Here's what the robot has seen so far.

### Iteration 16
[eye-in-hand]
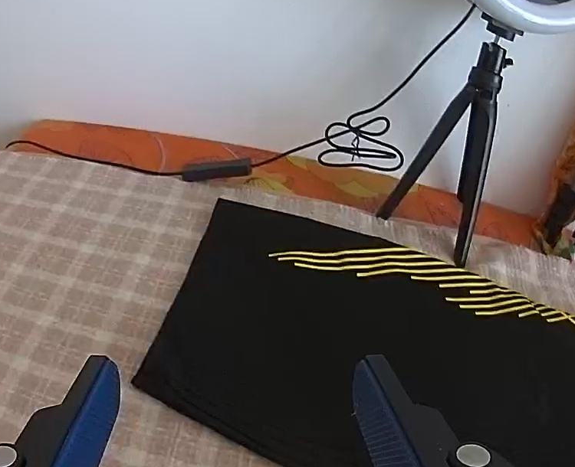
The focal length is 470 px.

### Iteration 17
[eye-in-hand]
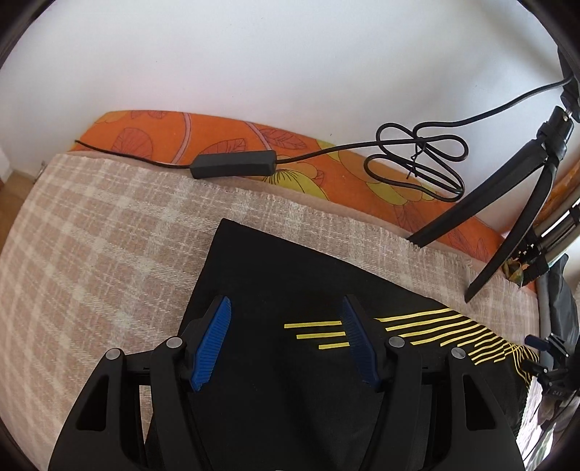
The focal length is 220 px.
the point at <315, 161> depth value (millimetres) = 204
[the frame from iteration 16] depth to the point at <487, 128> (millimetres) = 393
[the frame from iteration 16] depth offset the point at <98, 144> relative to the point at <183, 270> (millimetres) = 138
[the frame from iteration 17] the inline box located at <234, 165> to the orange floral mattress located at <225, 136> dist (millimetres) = 71
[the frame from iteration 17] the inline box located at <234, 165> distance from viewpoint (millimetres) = 157
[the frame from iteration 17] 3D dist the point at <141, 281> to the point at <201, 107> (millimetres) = 196
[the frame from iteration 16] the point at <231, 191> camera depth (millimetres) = 452
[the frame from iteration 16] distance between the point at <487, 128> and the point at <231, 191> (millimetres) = 250
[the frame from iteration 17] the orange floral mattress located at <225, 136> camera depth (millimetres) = 203
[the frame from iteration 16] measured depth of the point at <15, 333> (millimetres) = 284
